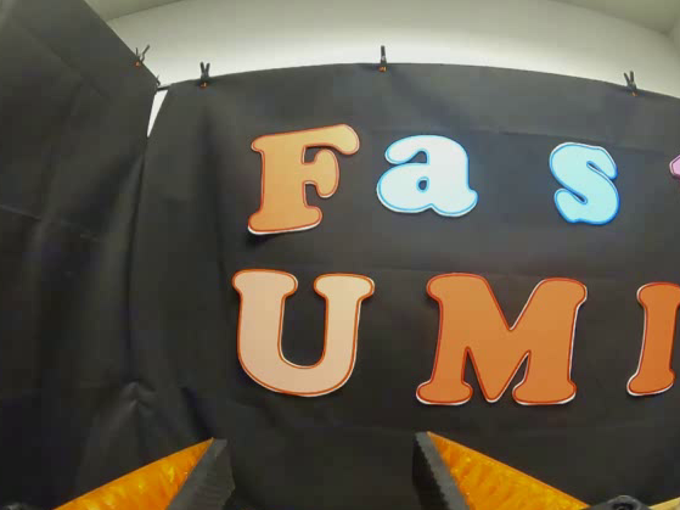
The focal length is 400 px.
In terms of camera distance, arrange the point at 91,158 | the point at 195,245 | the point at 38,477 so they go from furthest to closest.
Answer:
the point at 195,245 > the point at 91,158 > the point at 38,477

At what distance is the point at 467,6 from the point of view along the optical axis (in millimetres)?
1885

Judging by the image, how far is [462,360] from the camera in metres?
0.755

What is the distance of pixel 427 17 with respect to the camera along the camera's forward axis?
189.2 centimetres

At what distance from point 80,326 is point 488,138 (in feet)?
3.514

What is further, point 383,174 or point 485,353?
point 383,174

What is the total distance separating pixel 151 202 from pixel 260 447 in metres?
0.766

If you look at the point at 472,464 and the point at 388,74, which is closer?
the point at 472,464

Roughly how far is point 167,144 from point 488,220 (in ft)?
2.930

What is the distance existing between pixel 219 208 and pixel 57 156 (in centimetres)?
44.0

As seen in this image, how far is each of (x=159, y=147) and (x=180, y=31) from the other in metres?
1.910

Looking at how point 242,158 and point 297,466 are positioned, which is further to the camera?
point 242,158

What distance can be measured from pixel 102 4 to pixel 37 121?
2678 millimetres

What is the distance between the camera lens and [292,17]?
2015 millimetres

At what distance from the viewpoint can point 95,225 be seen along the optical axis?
780 mm

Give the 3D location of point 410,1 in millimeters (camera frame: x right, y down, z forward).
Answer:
(478, -1813, 1940)

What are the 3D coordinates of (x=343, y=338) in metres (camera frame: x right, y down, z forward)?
(0.009, 0.204, 0.816)

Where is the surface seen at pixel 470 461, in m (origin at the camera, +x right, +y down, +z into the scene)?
(0.047, 0.081, 0.113)

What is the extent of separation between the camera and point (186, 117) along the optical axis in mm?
1047

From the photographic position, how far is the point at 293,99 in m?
1.015

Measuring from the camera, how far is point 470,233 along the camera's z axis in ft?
2.701

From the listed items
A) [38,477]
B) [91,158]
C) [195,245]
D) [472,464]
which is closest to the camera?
[472,464]

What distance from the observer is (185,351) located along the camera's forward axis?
889 millimetres
